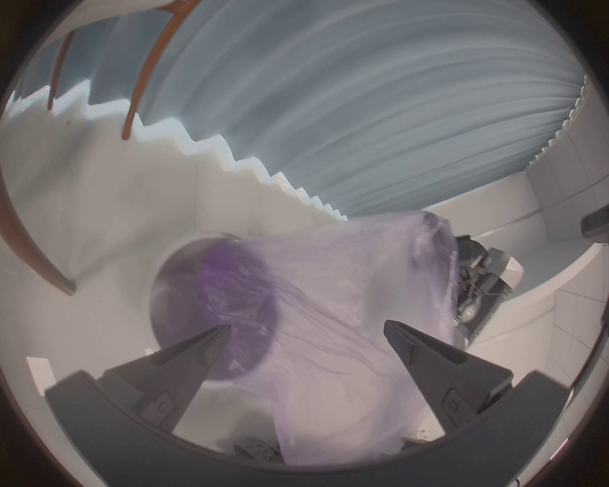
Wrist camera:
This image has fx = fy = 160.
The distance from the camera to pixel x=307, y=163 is 82.3 cm.
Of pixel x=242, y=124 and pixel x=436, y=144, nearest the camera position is pixel x=242, y=124.
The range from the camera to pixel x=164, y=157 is 37.1 cm.
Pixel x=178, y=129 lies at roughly 41.5 cm from the camera.
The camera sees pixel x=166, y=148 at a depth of 37.8 cm.
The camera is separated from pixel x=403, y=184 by 114.3 cm.
